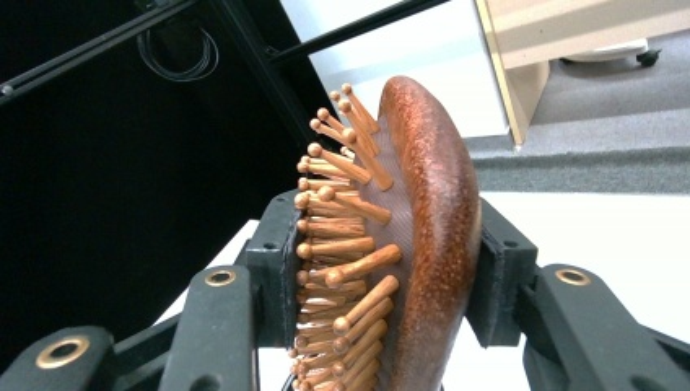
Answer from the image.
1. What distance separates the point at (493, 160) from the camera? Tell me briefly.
Roughly 1403 millimeters.
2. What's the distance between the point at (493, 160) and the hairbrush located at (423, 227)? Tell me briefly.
roughly 1462 millimeters
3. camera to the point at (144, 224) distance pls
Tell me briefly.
I'd say 1213 millimeters.
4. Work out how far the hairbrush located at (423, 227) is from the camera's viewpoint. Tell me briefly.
Its depth is about 68 millimeters.
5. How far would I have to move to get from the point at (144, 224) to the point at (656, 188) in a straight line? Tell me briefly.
Just about 1588 millimeters.
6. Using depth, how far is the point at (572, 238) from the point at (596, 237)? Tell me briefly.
They're about 17 millimeters apart.
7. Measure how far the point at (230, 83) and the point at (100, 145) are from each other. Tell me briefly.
About 512 millimeters.
